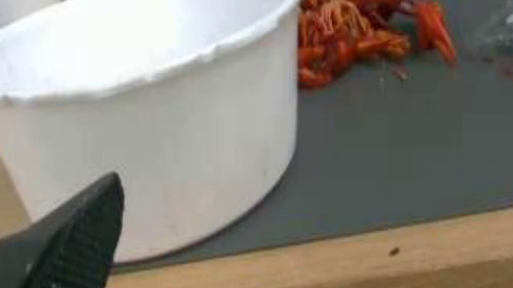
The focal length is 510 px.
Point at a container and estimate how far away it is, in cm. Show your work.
Pixel: (206, 110)
Edges: (8, 170), (296, 55)
Apparent size = √((296 − 8)² + (170 − 55)²) = 310 px
True size ≈ 16.6 cm
Distance = focal length × true size / apparent size = 510 × 16.6 / 310 = 27.3 cm
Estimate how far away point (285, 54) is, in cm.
29.8
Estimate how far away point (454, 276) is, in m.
0.246
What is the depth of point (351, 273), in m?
0.250
